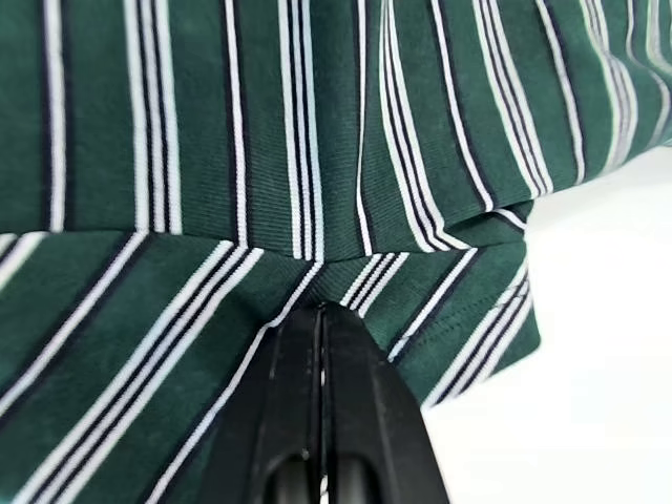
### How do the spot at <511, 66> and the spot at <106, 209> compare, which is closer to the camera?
The spot at <106, 209> is the nearer one.

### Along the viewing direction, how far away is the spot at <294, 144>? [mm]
Around 89 mm.

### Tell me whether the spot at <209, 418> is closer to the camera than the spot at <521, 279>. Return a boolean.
True

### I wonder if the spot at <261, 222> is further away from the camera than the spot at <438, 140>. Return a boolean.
False

